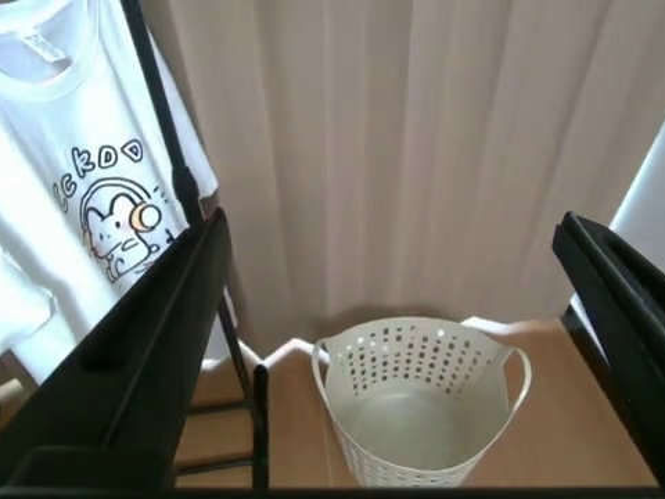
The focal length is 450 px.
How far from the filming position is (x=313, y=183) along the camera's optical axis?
3.263 ft

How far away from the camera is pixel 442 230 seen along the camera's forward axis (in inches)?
44.42

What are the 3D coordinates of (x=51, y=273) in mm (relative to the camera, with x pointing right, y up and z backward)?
(-388, -34, -633)

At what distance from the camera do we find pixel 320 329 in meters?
1.350

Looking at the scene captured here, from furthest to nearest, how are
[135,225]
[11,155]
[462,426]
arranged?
[462,426] → [135,225] → [11,155]

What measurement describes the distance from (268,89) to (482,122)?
44.5cm

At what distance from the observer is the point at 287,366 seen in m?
1.386

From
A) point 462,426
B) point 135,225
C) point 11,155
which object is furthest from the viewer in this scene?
point 462,426

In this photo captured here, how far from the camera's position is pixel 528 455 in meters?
1.110

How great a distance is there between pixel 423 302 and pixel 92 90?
985 mm

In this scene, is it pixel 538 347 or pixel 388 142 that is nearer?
pixel 388 142

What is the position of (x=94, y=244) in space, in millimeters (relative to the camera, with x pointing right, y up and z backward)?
(-377, 8, -726)

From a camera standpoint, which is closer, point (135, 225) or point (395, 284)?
point (135, 225)

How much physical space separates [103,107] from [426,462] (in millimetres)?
1019

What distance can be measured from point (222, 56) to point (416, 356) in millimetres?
854

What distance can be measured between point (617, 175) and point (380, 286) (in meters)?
0.675

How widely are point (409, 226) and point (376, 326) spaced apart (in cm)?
27.3

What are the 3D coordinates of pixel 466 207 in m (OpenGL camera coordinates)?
(0.331, 0.105, -1.084)

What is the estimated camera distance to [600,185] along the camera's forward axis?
1.080 m

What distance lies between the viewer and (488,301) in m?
1.353

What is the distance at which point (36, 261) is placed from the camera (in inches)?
24.00

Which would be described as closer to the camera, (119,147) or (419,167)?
(119,147)

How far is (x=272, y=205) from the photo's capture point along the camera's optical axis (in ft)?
3.372
